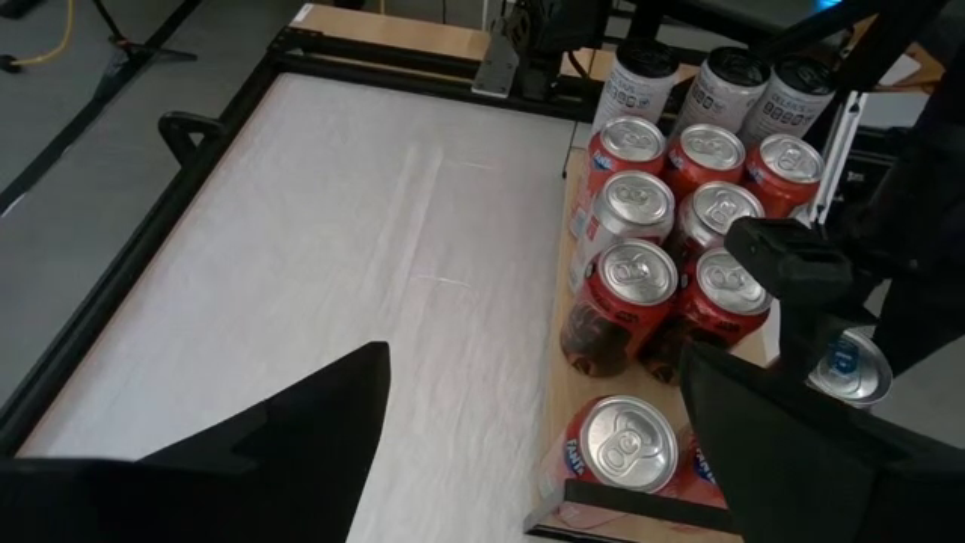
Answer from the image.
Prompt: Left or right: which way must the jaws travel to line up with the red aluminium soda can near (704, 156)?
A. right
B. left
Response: A. right

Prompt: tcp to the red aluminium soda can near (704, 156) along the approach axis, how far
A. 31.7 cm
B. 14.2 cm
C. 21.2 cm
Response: A. 31.7 cm

